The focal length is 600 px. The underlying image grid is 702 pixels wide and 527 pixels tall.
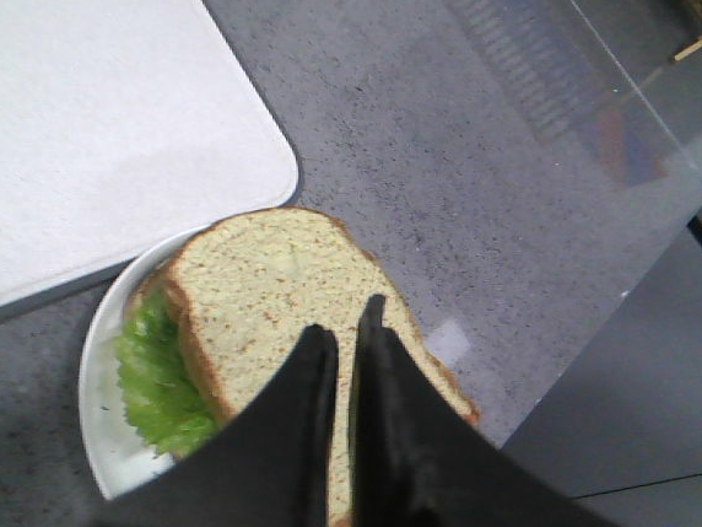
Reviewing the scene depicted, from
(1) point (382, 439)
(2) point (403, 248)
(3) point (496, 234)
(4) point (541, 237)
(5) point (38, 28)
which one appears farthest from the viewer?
(4) point (541, 237)

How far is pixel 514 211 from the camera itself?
0.535 m

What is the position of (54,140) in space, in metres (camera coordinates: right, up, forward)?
(-0.148, 0.061, 0.302)

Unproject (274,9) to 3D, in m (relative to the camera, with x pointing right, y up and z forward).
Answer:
(-0.059, 0.197, 0.459)

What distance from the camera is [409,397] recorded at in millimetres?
87

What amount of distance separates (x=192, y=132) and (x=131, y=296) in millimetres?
122

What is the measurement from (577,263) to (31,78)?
458 millimetres

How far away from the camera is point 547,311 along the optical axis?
497 millimetres

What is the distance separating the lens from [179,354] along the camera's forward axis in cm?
26.7

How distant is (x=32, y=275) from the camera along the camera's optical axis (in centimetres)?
26.9

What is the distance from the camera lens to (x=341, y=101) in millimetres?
460

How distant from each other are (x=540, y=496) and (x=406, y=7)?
586 mm

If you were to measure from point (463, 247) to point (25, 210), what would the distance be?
304 millimetres

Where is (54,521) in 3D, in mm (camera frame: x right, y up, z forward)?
(-116, -101, 245)

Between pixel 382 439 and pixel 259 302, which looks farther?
pixel 259 302

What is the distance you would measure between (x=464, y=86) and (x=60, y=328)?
0.439 metres

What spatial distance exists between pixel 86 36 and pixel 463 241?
0.295 m

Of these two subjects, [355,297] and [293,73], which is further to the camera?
[293,73]

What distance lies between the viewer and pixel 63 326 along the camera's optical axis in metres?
0.275

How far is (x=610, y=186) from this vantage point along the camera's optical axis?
0.669 m

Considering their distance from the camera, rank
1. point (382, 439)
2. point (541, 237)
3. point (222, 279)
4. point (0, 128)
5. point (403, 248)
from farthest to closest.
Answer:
point (541, 237) → point (403, 248) → point (0, 128) → point (222, 279) → point (382, 439)

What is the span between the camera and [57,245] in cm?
28.1

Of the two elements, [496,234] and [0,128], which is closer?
[0,128]
